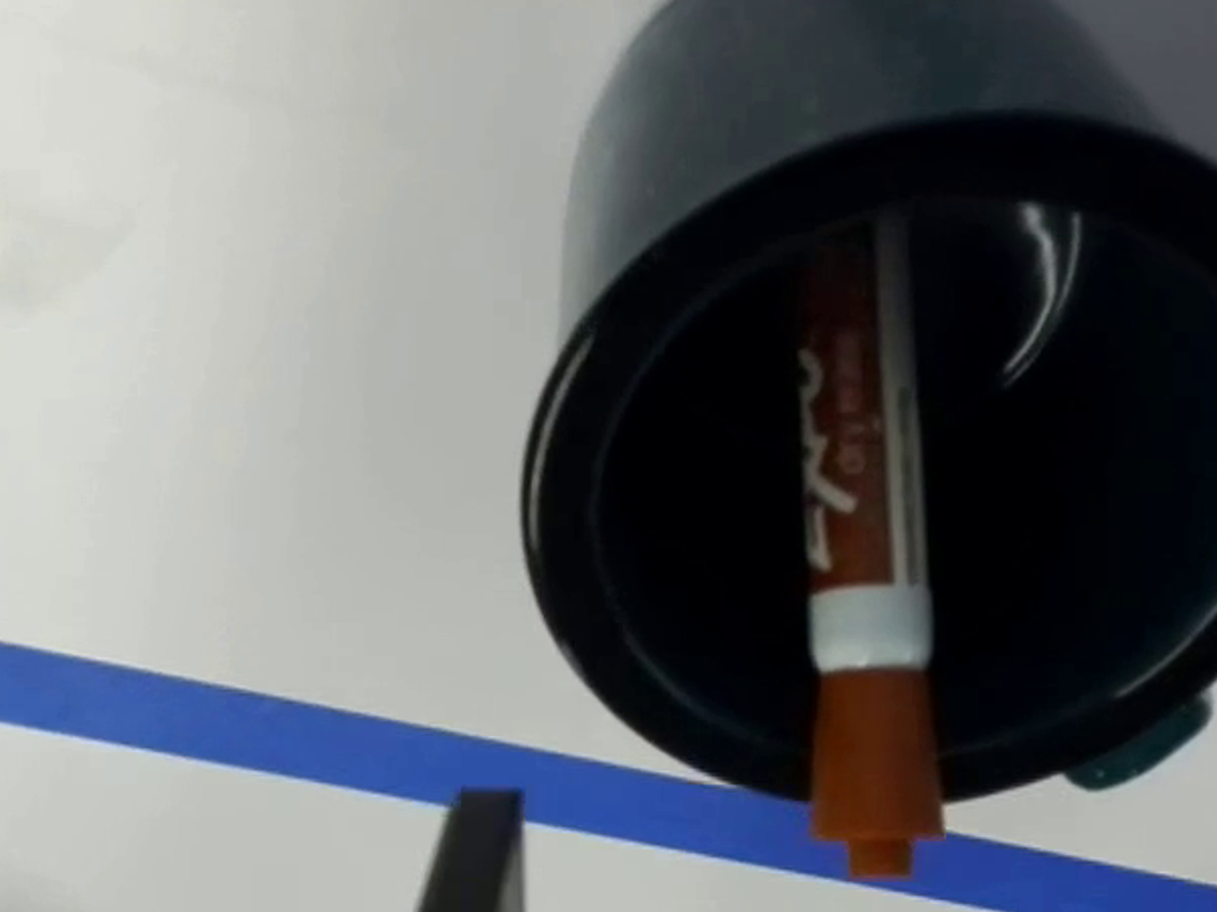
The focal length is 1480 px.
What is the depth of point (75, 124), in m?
0.250
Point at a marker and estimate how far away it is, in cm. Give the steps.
Location: (878, 805)
Edge pixels: (805, 550), (922, 544)
Span in the image = sqrt((922 - 805)^2 + (550 - 544)^2) = 117 px
Physical span ≈ 1.6 cm
Depth = focal length * physical span / span in the image = 1480 * 1.6 / 117 = 20.2 cm
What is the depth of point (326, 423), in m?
0.288
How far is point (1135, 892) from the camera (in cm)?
38.4
